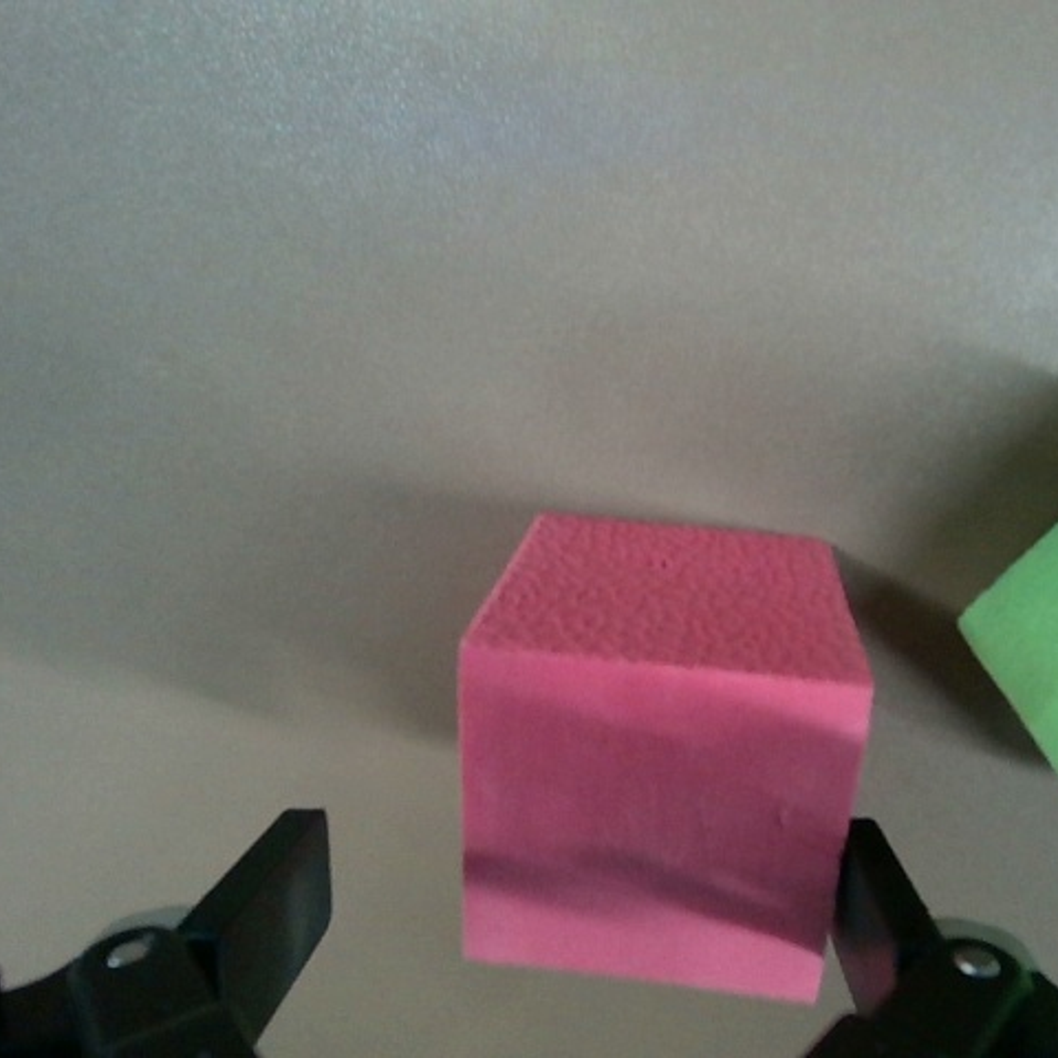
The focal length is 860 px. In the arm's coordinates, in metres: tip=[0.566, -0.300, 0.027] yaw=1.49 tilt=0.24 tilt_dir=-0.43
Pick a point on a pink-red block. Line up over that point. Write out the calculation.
Pink-red block: pixel (660, 748)
Going straight down, the gripper lands at: (581, 861)
Error right in the image ≈ 0.017 m
Error up in the image ≈ 0.041 m
Image right, in the arm's axes = (cos(yaw), sin(yaw)) = (cos(1.49), sin(1.49)) = (0.081, 0.997)
Image up, in the arm's axes = (-sin(yaw), cos(yaw)) = (-0.997, 0.081)
Move = error right · image right + error up · image up = 0.017 · (0.081, 0.997) + 0.041 · (-0.997, 0.081) = (-0.040, 0.020) m
Target = tip + move = (0.566, -0.300) + (-0.040, 0.020) = (0.526, -0.280) m
Distance to move = √((-0.040)² + 0.020²) = 0.045 m
Lined up already (within 0.02 m)? 0.045 ≥ 0.02, so no
